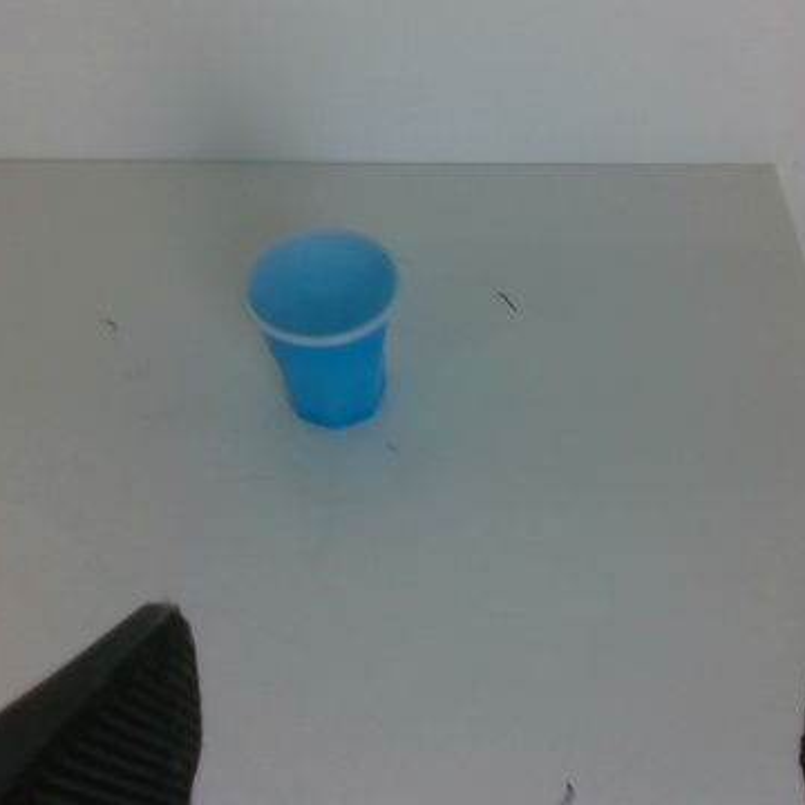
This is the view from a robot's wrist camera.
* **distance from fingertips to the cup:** 0.367 m
